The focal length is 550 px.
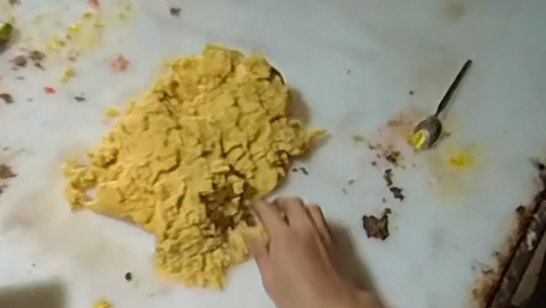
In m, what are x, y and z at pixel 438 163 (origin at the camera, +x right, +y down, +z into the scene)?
(0.193, 0.011, 0.635)

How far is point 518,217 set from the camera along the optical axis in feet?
1.969

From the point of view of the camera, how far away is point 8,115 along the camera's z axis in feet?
2.033

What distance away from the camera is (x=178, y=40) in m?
0.718

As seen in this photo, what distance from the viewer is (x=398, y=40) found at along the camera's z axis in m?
0.748

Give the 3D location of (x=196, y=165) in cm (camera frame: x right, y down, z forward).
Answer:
(-7.2, 1.1, 51.6)

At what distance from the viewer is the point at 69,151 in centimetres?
59.1

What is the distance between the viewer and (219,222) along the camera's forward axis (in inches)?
21.02

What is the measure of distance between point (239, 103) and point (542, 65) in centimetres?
49.1

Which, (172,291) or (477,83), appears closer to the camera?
(172,291)

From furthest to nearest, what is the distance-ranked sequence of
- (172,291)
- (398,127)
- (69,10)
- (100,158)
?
(69,10) → (398,127) → (100,158) → (172,291)

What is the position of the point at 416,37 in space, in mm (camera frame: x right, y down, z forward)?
(196, -159, 747)

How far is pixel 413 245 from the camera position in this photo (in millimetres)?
566

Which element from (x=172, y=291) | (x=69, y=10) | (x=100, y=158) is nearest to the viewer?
(x=172, y=291)

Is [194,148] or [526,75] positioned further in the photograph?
[526,75]

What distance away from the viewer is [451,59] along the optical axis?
726mm

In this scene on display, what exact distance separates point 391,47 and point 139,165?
1.268 feet

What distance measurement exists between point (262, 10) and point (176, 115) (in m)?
0.285

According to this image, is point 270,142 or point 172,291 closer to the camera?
point 172,291

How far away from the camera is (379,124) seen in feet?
2.189

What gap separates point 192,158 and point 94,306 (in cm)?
16.2

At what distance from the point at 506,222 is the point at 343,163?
0.617ft

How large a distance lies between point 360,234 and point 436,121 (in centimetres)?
17.9
